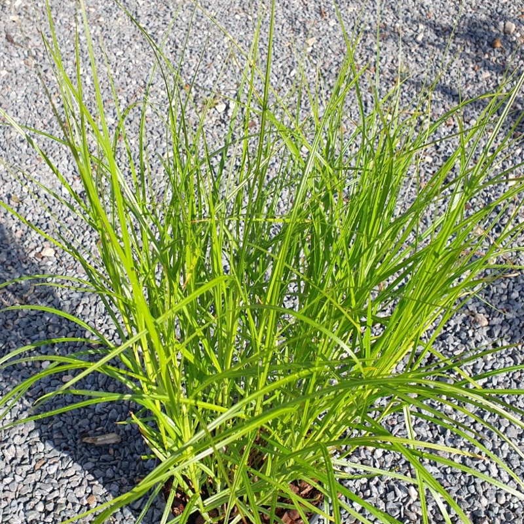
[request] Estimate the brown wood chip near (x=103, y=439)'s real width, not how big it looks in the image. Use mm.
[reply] 12 millimeters
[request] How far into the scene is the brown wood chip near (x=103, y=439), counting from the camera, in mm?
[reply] 1275 millimeters
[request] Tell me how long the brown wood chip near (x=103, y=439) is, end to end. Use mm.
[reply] 48 millimeters
